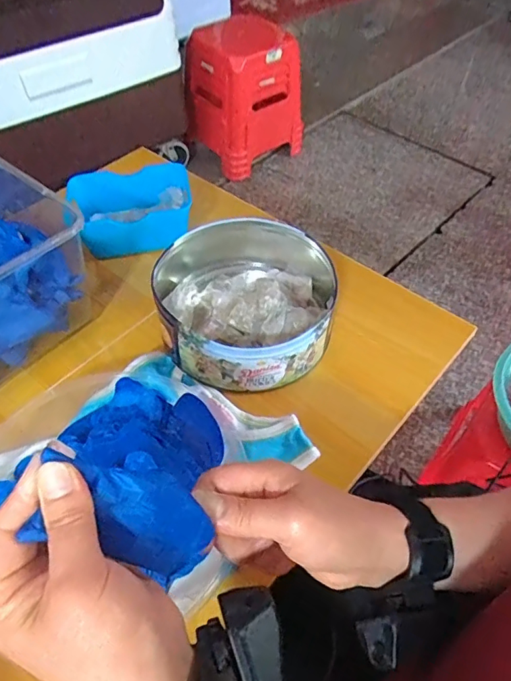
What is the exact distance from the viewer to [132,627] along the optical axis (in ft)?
0.730

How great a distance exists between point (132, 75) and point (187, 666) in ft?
4.181

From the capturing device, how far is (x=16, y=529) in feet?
0.784

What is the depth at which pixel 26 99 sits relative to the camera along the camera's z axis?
3.575ft

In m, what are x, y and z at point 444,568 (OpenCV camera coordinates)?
(0.121, 0.146, 0.318)

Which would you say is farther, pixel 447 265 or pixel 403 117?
pixel 403 117

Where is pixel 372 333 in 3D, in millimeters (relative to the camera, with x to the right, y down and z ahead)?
(130, -8, 550)

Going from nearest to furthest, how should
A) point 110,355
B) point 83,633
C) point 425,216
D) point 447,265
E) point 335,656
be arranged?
point 83,633 → point 335,656 → point 110,355 → point 447,265 → point 425,216

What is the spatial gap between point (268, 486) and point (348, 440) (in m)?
0.181

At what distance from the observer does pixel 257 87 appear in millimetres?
1327

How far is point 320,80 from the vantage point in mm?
1806

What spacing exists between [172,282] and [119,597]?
401 mm

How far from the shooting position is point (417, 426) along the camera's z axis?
99.3 centimetres

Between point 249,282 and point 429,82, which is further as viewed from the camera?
point 429,82

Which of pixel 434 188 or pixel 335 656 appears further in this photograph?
pixel 434 188

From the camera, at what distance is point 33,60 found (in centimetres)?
105.6

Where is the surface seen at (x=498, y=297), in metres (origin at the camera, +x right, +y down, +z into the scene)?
(0.575, -0.102, 1.173)

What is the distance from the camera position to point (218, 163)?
1506 mm

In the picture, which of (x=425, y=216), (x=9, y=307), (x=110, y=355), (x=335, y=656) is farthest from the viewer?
(x=425, y=216)

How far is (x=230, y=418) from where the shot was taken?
474 mm

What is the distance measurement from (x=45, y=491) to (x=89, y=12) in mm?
1144

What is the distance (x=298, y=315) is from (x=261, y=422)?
0.113 meters

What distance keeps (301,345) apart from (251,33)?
1138 millimetres
